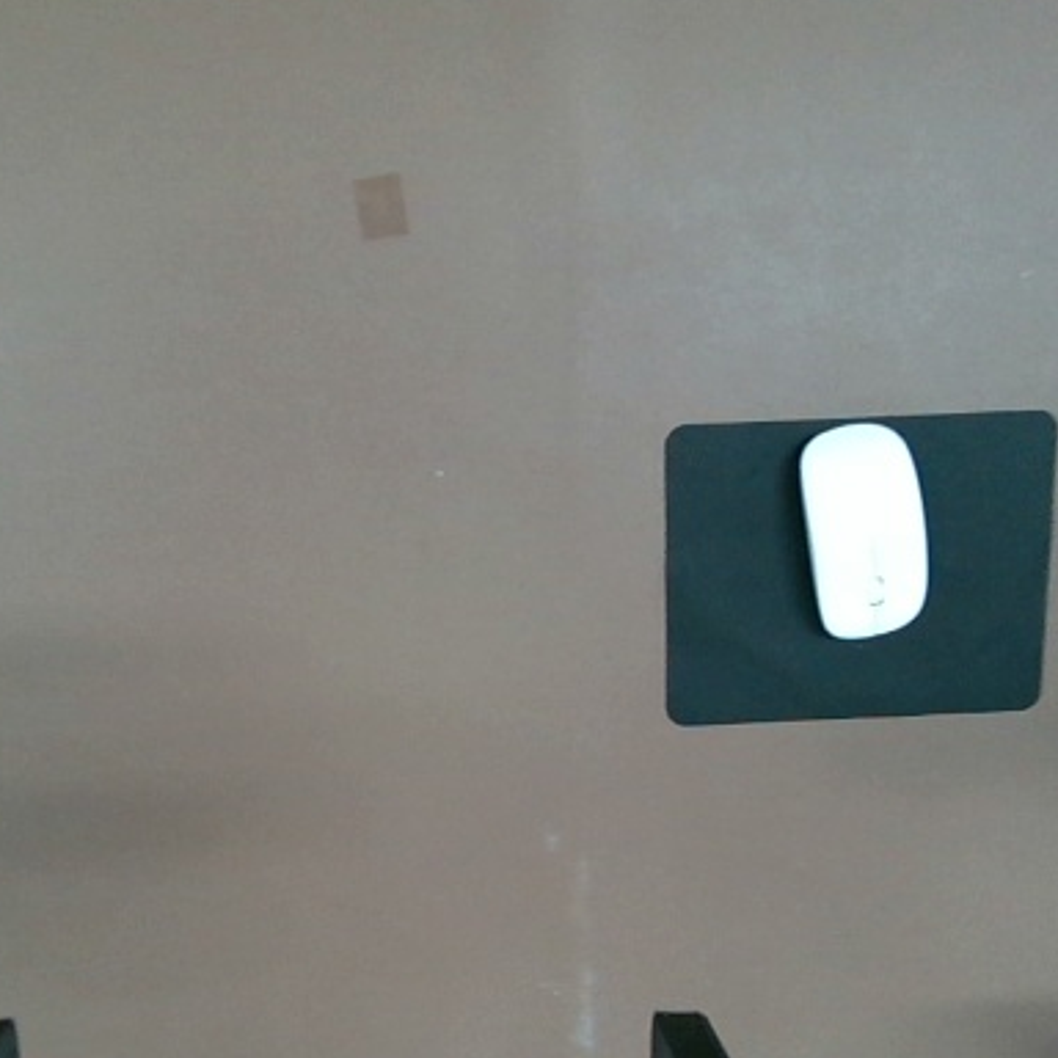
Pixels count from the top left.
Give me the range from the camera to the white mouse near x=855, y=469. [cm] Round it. About 55 cm.
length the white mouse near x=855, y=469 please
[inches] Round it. About 4 in.
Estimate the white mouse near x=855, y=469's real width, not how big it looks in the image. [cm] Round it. About 6 cm.
